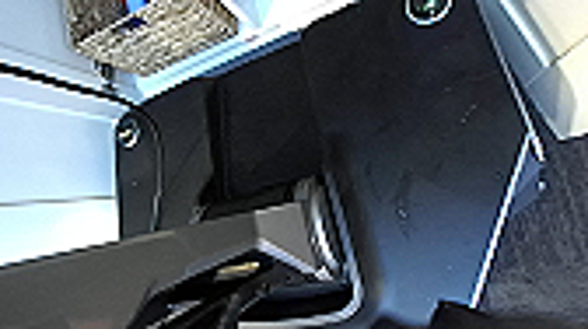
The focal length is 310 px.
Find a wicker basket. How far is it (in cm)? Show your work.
Location: (138, 40)
Edges: (71, 38), (229, 38)
Size in the image = 229 - 71 = 158 px
Physical size ≈ 34.0 cm
Distance from the camera = focal length × physical size / size in the image = 310 × 34.0 / 158 = 66.7 cm
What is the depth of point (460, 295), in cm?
33.5
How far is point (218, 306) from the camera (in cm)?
20.9
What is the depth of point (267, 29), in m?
0.704
